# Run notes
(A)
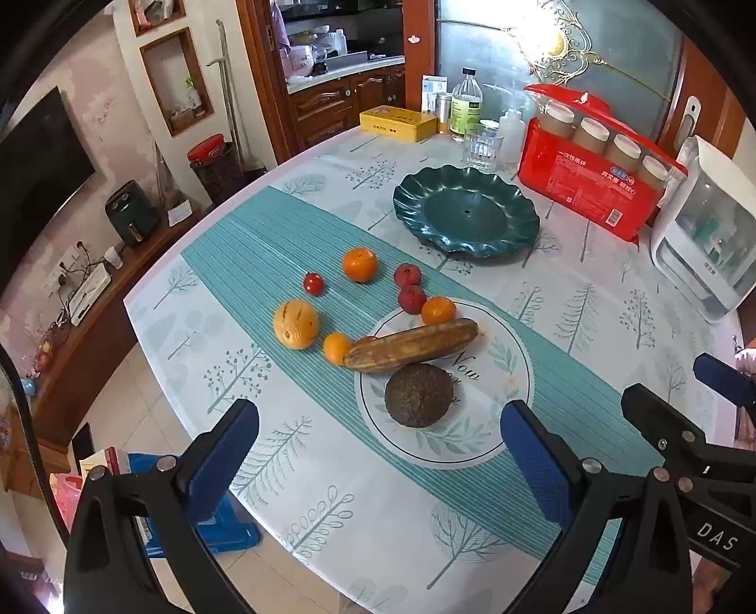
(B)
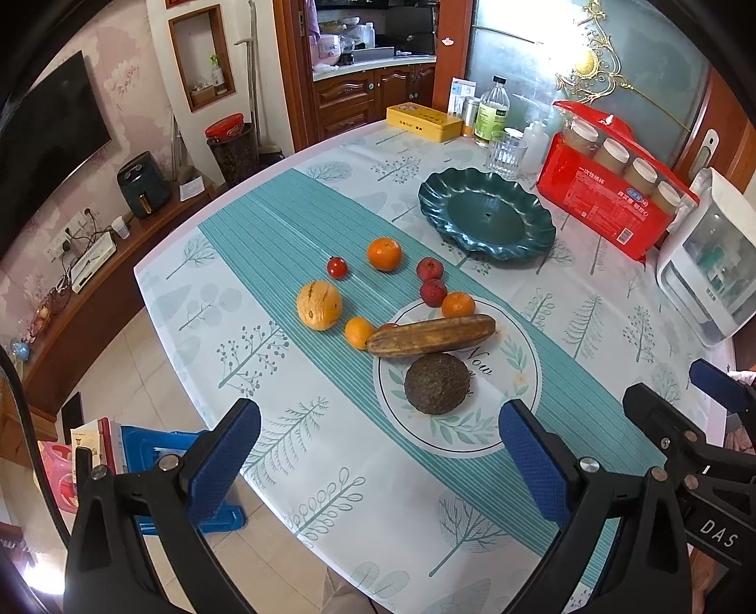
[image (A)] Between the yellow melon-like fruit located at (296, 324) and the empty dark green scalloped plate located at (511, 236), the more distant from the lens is the empty dark green scalloped plate.
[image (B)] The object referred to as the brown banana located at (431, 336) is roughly 139 millimetres long.
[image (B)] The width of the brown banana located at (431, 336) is 32 millimetres.
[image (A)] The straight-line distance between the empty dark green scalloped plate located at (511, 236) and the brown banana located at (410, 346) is 272 millimetres.
